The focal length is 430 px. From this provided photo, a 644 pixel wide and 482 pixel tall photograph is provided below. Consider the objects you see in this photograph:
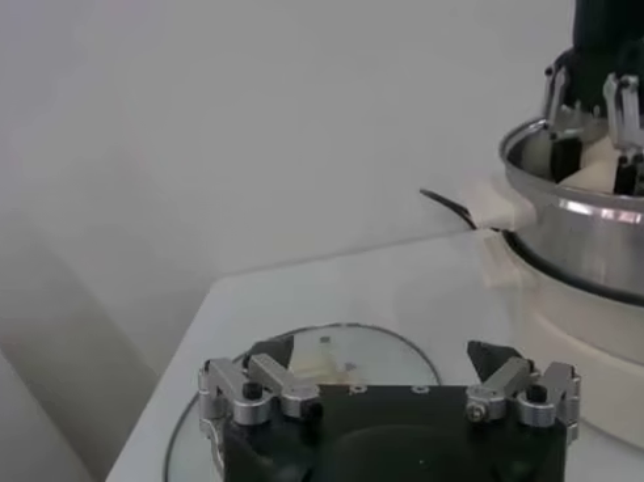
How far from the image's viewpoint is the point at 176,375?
21.99 inches

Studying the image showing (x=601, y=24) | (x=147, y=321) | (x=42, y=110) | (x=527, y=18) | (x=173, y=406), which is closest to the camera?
(x=601, y=24)

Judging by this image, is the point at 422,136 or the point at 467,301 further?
the point at 422,136

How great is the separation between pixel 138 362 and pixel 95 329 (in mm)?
100

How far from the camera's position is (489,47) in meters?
0.57

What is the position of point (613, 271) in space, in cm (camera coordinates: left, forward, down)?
(-19.3, 26.9, 2.0)

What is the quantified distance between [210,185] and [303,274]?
0.20 metres

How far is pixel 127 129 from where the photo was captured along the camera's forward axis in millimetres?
660

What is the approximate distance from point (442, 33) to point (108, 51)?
457 millimetres

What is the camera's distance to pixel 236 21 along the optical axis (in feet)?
1.93

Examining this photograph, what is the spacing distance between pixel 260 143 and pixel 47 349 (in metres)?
0.58

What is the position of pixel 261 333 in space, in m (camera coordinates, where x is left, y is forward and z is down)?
(0.080, 0.590, 0.124)

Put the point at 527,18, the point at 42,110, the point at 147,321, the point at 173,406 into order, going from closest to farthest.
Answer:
the point at 173,406 < the point at 527,18 < the point at 42,110 < the point at 147,321

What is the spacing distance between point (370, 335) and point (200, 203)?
1.175ft

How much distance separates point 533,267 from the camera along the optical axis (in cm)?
32.5

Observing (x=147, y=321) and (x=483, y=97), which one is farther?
(x=147, y=321)

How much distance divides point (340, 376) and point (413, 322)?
0.14 meters

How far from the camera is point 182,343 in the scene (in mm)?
619

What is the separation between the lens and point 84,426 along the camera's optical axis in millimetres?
943

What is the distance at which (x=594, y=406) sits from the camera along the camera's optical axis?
329 millimetres

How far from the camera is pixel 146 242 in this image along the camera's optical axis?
29.21 inches

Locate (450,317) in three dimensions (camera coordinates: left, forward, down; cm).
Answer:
(-15.9, 52.2, 9.5)

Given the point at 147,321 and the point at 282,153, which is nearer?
the point at 282,153
